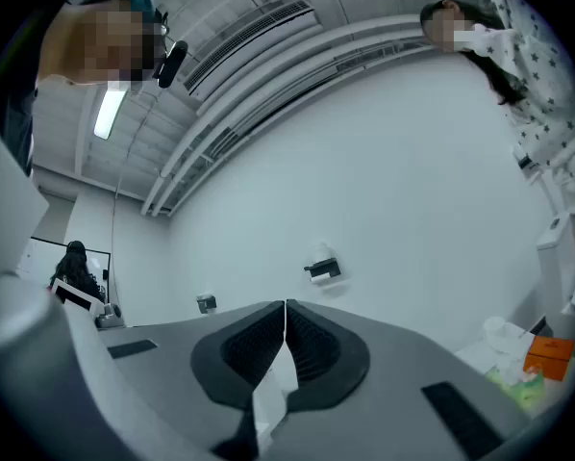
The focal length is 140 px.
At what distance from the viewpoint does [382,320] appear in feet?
2.019

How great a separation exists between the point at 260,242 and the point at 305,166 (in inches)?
26.24

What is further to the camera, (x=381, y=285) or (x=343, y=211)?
(x=343, y=211)

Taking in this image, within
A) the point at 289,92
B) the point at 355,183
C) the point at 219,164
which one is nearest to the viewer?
the point at 355,183

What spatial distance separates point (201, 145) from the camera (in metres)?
1.273

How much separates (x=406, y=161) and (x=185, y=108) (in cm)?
210.6

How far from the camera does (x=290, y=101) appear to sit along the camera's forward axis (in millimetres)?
1153

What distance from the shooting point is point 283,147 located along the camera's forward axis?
1.181 meters

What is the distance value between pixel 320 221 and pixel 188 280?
1630 mm

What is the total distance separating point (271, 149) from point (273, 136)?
181 millimetres

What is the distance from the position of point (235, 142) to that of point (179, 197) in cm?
145.2

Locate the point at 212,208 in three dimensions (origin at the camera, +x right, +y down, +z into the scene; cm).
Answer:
(-82.7, -24.4, 149.5)

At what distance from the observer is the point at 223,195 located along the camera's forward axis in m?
1.444

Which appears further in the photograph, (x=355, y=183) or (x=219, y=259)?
(x=219, y=259)

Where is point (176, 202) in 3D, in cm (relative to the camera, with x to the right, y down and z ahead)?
(-192.5, -47.8, 212.7)

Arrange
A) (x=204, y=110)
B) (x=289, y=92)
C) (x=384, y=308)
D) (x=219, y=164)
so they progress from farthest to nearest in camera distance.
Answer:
1. (x=219, y=164)
2. (x=289, y=92)
3. (x=204, y=110)
4. (x=384, y=308)

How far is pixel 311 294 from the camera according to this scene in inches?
32.50

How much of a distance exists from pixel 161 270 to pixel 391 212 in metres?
2.651

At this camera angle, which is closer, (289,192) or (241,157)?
(289,192)

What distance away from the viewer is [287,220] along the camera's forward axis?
3.294ft

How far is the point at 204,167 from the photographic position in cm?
184.1

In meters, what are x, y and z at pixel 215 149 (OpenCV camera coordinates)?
(-0.842, -0.951, 1.470)

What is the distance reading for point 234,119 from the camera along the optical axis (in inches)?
45.20
